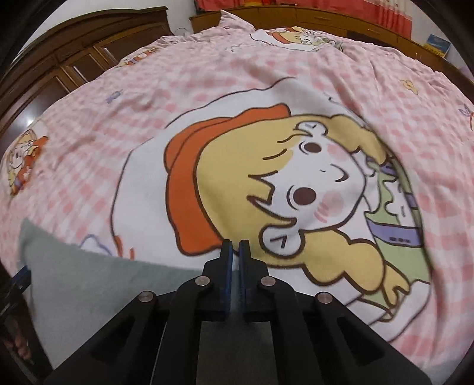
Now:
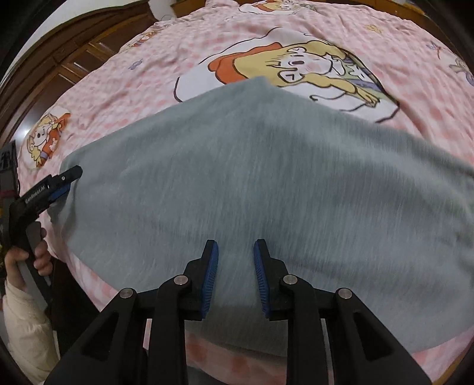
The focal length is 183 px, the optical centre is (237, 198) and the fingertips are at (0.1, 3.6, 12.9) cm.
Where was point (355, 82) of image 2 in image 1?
[390, 234]
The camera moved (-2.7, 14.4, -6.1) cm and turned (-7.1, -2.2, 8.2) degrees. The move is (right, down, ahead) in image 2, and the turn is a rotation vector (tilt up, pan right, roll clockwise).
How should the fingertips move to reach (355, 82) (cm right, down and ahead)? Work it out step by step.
Same point in image 1: (390, 234)
Lens distortion: too large to triangulate
Depth by eye ≈ 15.7 cm
Right of the camera ≈ 14.9 cm
Down from the camera ≈ -14.6 cm
Offset = (right, down, depth) - fingertips = (14.9, -14.6, 15.7) - (0.1, 3.6, 12.9) = (14.8, -18.2, 2.8) cm
Would the fingertips close on that exact spot? no
